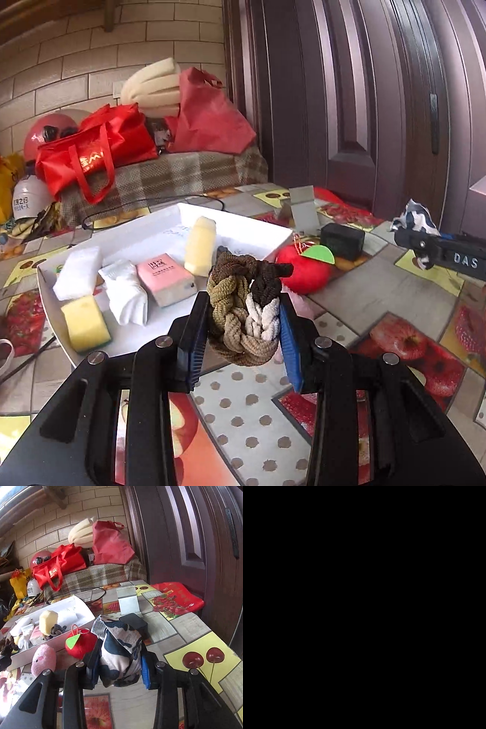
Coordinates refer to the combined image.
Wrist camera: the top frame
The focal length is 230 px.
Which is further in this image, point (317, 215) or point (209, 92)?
point (209, 92)

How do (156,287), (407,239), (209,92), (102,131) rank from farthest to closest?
(209,92) > (102,131) > (156,287) > (407,239)

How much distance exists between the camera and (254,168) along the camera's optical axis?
2.586 ft

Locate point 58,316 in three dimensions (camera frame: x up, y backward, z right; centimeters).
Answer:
(-7.7, -17.5, -19.4)

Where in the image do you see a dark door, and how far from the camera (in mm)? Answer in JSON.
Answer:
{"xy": [357, 112], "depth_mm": 622}

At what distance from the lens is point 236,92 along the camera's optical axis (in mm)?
842

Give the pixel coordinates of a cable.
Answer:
(145, 200)

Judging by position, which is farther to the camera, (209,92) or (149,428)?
(209,92)

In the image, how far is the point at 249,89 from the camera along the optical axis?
789 mm

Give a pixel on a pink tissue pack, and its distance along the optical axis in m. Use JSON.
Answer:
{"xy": [164, 279], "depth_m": 0.237}

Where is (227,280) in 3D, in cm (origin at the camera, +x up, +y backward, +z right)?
(-1.8, -11.0, -0.7)

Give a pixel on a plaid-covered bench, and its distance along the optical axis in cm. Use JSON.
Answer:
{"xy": [178, 175], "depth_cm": 70.8}

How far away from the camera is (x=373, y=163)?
2.091ft

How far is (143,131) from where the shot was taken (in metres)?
0.640

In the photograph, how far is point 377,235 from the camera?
1.217 feet

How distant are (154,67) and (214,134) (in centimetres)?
34.3

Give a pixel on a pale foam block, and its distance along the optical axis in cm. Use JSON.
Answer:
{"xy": [200, 247], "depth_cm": 24.2}

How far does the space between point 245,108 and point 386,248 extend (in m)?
0.787

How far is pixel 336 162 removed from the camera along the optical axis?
30.73 inches

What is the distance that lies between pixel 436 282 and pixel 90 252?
476 millimetres

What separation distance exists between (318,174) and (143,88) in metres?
0.746

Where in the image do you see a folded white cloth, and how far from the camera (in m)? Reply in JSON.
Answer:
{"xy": [125, 292], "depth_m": 0.206}

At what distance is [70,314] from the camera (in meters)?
0.178
